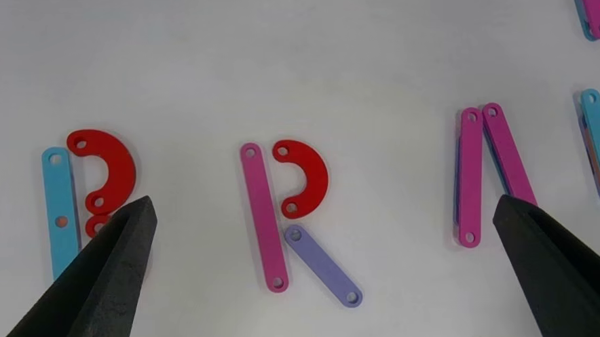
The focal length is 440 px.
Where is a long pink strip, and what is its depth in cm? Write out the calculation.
Pixel: (470, 119)
Opposite edges: (468, 247), (470, 108)
Size in pixels = √((470 − 468)² + (247 − 108)²) = 139 px
True size ≈ 13.0 cm
Distance = focal length × true size ÷ size in pixels = 440 × 13.0 ÷ 139 = 41.2 cm
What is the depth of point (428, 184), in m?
0.398
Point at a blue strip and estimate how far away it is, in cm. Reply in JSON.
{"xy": [590, 98], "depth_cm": 42.8}
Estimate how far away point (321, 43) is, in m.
0.406
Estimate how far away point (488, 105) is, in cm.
41.2
